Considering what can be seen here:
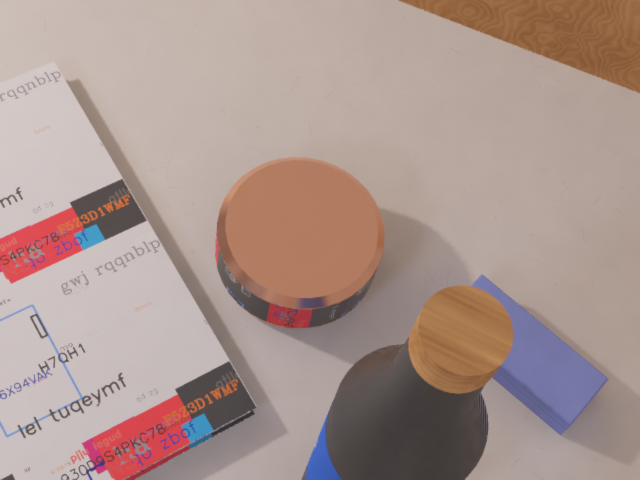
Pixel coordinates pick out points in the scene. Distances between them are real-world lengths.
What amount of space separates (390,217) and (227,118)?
106 mm

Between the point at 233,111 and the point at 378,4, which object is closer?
the point at 233,111

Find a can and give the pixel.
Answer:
[298,242]

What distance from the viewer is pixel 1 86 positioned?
2.092 feet

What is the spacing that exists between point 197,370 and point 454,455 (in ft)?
0.625

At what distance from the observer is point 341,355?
60.6 cm

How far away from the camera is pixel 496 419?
1.972 feet

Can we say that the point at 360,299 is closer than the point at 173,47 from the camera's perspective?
Yes

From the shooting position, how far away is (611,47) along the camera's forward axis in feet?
3.009

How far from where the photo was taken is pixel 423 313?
368 mm

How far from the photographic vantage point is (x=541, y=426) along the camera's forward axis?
1.976 ft

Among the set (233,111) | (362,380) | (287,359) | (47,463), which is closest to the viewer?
(362,380)

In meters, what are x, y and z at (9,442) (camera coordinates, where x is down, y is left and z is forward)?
(0.095, 0.145, 0.556)

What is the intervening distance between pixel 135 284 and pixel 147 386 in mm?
54

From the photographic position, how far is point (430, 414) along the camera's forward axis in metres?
0.397

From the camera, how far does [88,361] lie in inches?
22.73

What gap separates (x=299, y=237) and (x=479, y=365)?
241 millimetres

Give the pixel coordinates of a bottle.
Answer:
[418, 397]

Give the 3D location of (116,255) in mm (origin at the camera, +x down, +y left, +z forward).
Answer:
(8, 103, 603)
